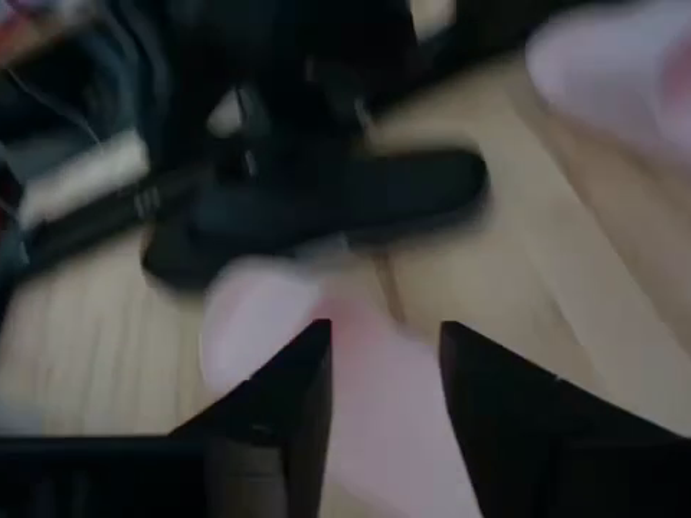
Depth estimate for the spot at pixel (464, 268), please. 298 mm
need distance the spot at pixel (454, 328) to the spot at pixel (259, 171) 318 mm
How far are the spot at pixel (588, 485) and the spot at pixel (452, 128) from each other? 353 mm
Work out which of the spot at pixel (454, 328) and the spot at pixel (452, 128) is closer to the camera. the spot at pixel (454, 328)
What's the z-distance of the spot at pixel (588, 485) from the camera? 52 mm
Given the spot at pixel (51, 28) and the spot at pixel (46, 367), return the one closer to the camera. the spot at pixel (46, 367)
Need depth of the spot at pixel (259, 171) from the camera. 391 mm
